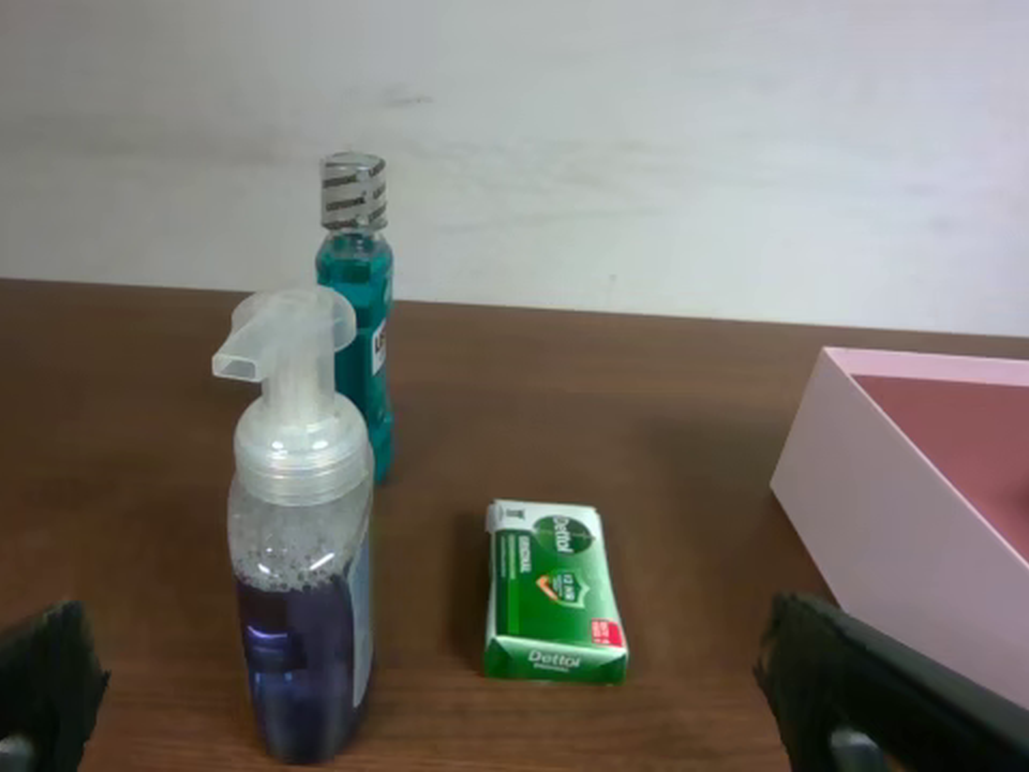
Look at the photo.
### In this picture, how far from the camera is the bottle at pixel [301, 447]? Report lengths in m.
0.199 m

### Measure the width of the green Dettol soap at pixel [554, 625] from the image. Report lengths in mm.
52 mm

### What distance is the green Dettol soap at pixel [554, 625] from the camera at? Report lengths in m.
0.281 m

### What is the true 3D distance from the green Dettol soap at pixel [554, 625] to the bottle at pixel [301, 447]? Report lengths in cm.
14.3 cm

